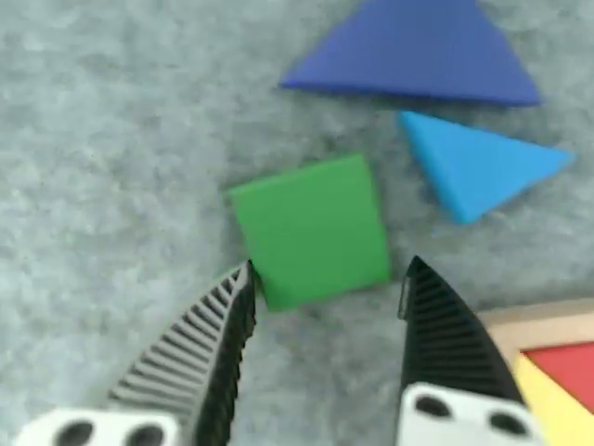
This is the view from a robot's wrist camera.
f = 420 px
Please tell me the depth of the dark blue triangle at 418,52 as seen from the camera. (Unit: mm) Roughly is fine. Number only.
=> 100
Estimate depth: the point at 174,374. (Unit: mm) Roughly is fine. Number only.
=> 85
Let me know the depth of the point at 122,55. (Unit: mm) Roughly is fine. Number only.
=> 104
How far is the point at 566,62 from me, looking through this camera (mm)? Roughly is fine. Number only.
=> 113
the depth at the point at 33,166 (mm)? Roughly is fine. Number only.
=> 108
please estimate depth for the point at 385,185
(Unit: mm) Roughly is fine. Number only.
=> 117
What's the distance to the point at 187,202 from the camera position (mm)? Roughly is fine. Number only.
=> 114
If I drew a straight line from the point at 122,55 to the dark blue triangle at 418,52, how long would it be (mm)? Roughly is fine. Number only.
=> 72
